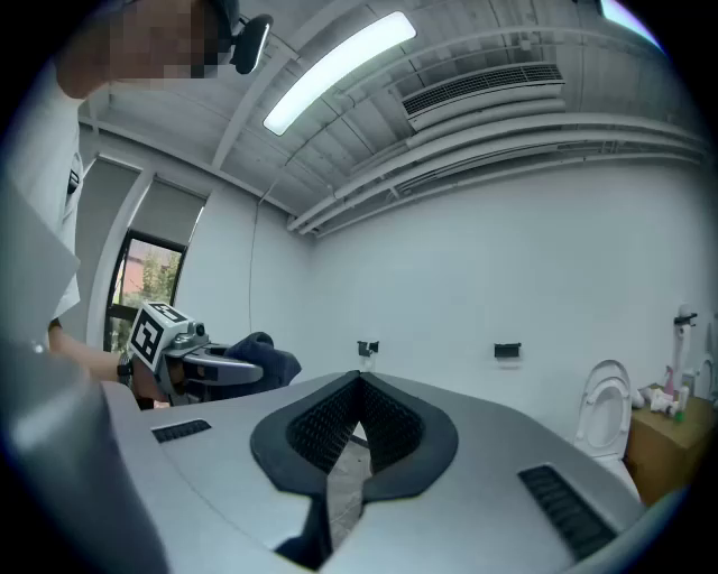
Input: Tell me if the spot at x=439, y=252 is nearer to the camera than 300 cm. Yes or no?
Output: yes
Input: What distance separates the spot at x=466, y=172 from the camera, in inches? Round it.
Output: about 49 in
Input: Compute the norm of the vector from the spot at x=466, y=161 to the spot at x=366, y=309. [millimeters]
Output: about 1677 mm
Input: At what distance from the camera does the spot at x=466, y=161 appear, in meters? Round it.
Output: about 1.14 m
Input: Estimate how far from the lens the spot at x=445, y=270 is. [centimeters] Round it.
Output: about 129 cm
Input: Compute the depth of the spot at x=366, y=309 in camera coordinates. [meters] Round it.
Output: about 1.65 m
